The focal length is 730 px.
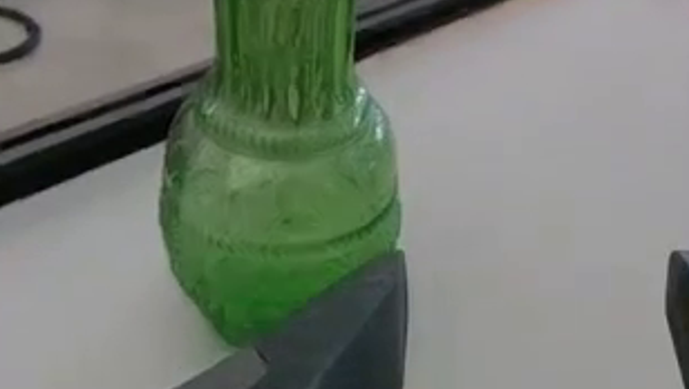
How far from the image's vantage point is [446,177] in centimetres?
32.5

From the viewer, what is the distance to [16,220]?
293 mm

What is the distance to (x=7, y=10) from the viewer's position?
7.287 feet

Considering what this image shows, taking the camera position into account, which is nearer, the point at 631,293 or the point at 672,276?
the point at 672,276

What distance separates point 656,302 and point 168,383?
7.01 inches

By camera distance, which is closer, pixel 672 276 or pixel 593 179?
pixel 672 276

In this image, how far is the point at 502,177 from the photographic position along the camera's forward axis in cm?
32.7

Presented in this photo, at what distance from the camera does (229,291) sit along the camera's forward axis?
21.4 cm

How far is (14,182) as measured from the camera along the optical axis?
305 mm

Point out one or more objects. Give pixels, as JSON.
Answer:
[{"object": "tall-necked green glass vase", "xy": [282, 108]}]

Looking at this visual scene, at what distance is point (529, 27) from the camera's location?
442 mm

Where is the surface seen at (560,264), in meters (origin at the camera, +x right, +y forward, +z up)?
(0.087, 0.283, -0.029)

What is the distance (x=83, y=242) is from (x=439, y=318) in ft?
0.437

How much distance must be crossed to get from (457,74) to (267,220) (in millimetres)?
221

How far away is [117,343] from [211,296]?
0.169 ft

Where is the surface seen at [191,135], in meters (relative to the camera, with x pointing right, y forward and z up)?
(-0.040, 0.207, 0.016)

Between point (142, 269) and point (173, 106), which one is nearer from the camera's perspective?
point (142, 269)

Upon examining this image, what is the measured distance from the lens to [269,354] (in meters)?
0.075
